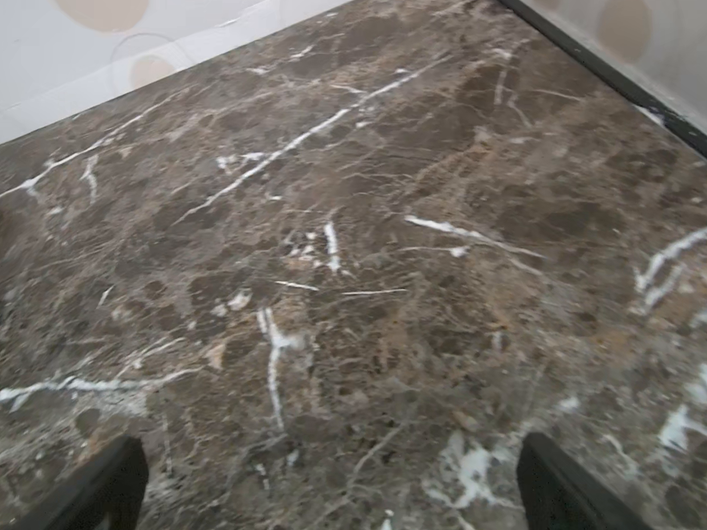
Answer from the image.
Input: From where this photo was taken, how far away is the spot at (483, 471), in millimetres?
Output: That's 185 millimetres.
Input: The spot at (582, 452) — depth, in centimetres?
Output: About 18.2 centimetres.
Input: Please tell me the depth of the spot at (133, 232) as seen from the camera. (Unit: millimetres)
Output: Its depth is about 302 millimetres.
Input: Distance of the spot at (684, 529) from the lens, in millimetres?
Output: 165 millimetres from the camera.
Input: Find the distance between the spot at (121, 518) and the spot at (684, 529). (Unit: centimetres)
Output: Roughly 20.3 centimetres.
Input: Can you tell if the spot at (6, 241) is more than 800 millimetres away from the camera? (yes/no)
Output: no
